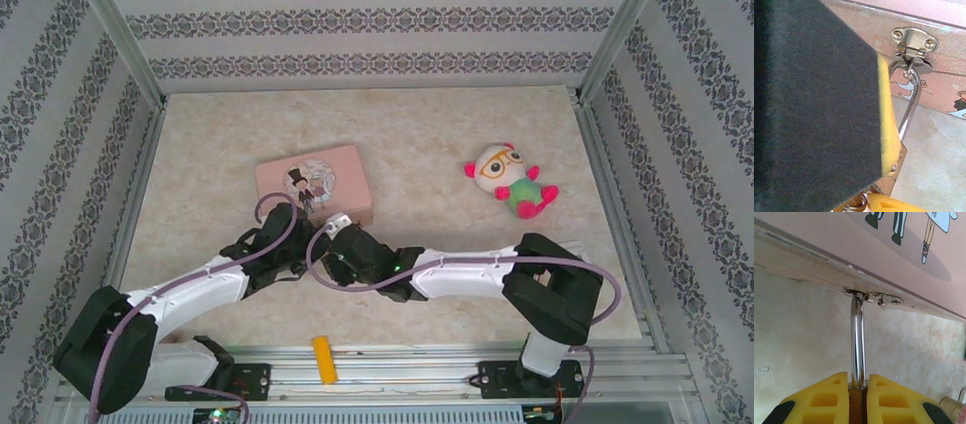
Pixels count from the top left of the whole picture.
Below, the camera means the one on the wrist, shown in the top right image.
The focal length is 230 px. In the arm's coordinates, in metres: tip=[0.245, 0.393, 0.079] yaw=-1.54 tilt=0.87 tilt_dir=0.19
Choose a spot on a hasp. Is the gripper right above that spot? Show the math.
Hasp: at (913, 41)
Where the gripper would land: (849, 204)
Gap right in the picture ≈ 0.033 m
Gap up in the picture ≈ 0.073 m
Picture right, in the arm's axes = (cos(yaw), sin(yaw)) = (cos(-1.54), sin(-1.54)) = (0.031, -1.000)
Picture up, in the arm's axes = (-sin(yaw), cos(yaw)) = (1.000, 0.031)
Move = gap right · picture right + gap up · picture up = 0.033 · (0.031, -1.000) + 0.073 · (1.000, 0.031) = (0.074, -0.031) m
New position = tip + move = (0.245, 0.393) + (0.074, -0.031) = (0.319, 0.362) m
Distance to move = √(0.074² + (-0.031)²) = 0.080 m
Lined up (within 0.02 m)? 0.080 ≥ 0.02, so no
